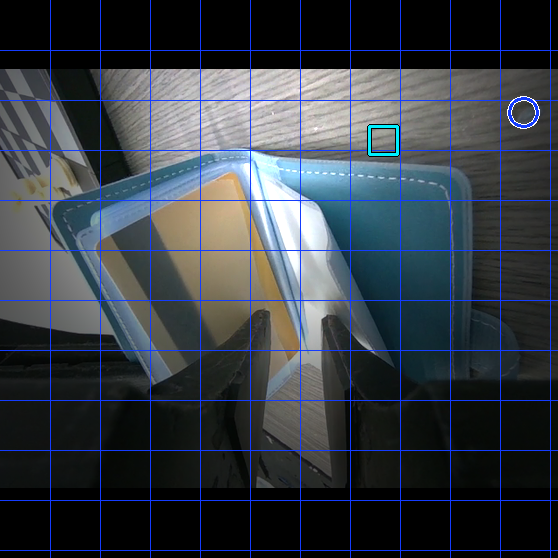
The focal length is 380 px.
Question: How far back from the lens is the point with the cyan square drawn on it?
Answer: 3.7 inches or so.

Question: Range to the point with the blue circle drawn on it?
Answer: Maybe 2.7 inches.

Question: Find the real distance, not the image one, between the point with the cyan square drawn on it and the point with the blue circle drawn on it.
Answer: 1.3 inches or so.

